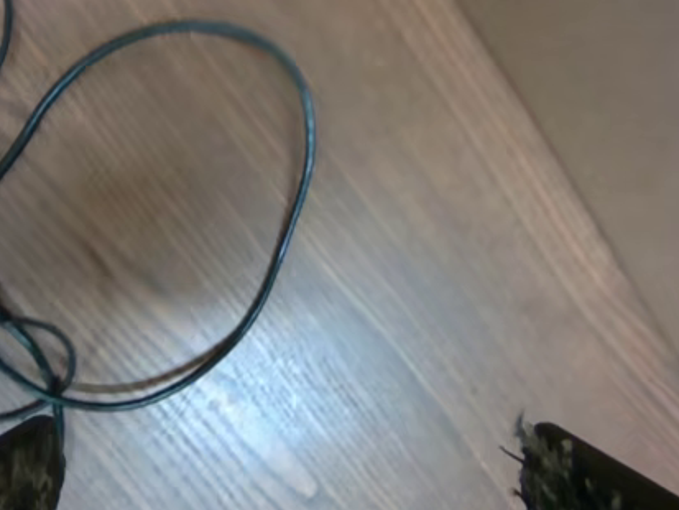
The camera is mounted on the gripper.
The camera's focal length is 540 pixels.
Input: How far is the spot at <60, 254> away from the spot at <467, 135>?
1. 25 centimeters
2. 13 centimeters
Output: 1
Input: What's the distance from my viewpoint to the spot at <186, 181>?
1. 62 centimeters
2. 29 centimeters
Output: 2
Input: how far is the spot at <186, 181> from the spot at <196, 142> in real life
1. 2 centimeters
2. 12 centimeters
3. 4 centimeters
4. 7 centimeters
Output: 1
